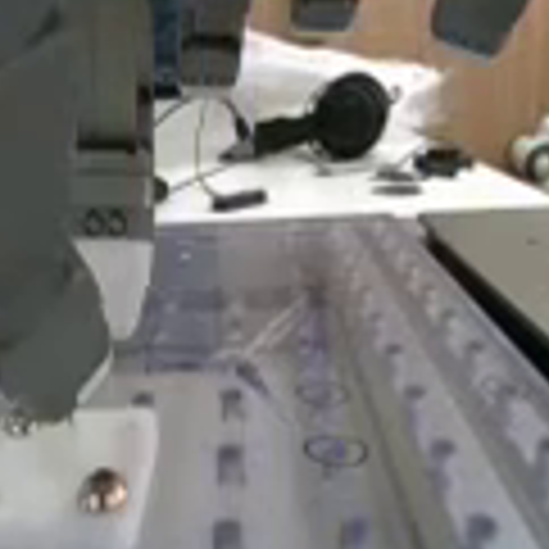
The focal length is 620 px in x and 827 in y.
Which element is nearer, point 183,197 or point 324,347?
point 324,347

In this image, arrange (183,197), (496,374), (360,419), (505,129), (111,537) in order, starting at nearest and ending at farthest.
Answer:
(111,537)
(360,419)
(496,374)
(183,197)
(505,129)

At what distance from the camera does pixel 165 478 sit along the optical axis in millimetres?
143

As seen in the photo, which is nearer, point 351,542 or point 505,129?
point 351,542

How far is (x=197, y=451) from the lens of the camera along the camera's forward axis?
0.499ft

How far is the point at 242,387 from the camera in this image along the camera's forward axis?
18.1 cm

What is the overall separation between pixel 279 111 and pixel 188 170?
0.209 meters

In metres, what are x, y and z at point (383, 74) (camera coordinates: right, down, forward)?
(0.181, -0.254, 1.055)

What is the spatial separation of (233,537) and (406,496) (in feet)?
0.124

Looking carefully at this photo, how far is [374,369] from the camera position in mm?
191

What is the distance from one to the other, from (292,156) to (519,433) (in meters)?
0.855

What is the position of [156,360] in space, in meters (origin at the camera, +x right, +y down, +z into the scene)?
(-0.038, 0.021, 0.198)

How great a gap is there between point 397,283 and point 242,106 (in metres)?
0.818

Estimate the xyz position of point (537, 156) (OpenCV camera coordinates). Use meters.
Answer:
(0.991, -0.343, 2.454)

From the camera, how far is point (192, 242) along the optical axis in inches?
12.46

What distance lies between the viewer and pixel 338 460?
0.150m

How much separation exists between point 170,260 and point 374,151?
755mm

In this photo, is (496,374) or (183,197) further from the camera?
(183,197)

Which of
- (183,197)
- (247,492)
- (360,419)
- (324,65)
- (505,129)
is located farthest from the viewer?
(505,129)

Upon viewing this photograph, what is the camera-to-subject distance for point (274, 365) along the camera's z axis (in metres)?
0.195

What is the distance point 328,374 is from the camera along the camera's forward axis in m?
0.189

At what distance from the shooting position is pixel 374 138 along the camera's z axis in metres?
0.938

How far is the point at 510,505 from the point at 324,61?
3.118ft
